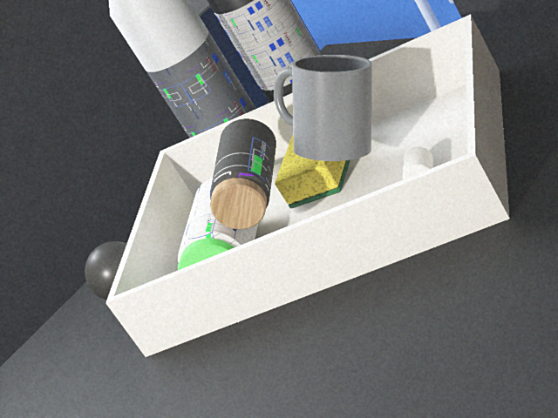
[request] what's the gap in depth from the point at (x=479, y=73) to the point at (x=315, y=12)
Measure in cm. Digits only.
[reply] 296
[request] what's the gap in depth from the cylinder at (x=417, y=162) to the point at (x=200, y=161)
Measure in cm. Digits only.
[reply] 24
[request] what's the gap in depth from the jar at (x=242, y=173) to the point at (x=248, y=11)
Measure in cm. Digits only.
[reply] 26
[request] Next, the distance between the cylinder at (x=417, y=162) and the jar at (x=242, y=173). Measure in cm. Digits only.
[reply] 17
[request] What's the depth to the point at (x=139, y=337)? Measure in cm. Digits only.
[reply] 135
[request] i need the depth for the point at (x=275, y=298)
Measure in cm. Digits only.
[reply] 130
